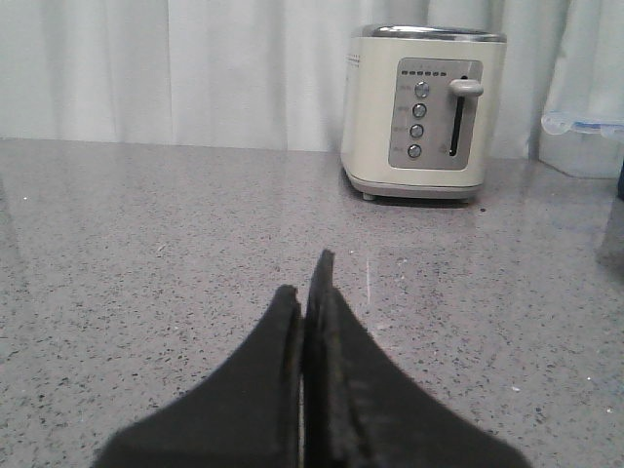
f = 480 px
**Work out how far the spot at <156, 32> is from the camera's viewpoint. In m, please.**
0.712 m

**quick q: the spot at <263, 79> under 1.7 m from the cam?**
Yes

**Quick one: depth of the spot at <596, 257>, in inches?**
16.3 in

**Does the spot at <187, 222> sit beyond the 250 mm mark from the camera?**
Yes

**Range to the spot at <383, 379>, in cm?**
7.8 cm

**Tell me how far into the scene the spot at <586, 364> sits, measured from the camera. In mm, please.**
272 mm

